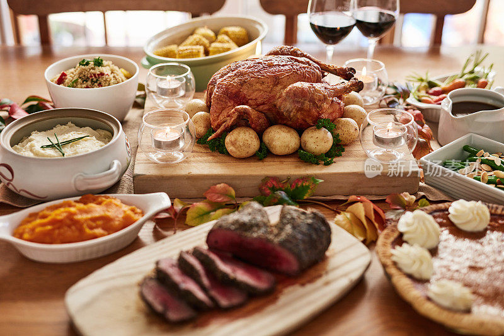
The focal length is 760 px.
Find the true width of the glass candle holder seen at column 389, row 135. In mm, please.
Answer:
The breadth of the glass candle holder seen at column 389, row 135 is about 82 mm.
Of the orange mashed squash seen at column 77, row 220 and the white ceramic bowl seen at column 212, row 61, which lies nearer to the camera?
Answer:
Depth-wise, of the orange mashed squash seen at column 77, row 220 and the white ceramic bowl seen at column 212, row 61, the nearer is the orange mashed squash.
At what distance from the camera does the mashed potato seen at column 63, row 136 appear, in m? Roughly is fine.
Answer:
Along the camera's viewing axis, the mashed potato seen at column 63, row 136 is 1.03 m out.
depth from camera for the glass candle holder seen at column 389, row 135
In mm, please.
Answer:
The estimated depth of the glass candle holder seen at column 389, row 135 from the camera is 1079 mm.
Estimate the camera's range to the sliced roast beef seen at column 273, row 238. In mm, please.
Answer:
The distance between the lens and the sliced roast beef seen at column 273, row 238 is 850 mm.
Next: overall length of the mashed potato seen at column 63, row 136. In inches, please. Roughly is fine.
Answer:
The estimated length of the mashed potato seen at column 63, row 136 is 5 in.
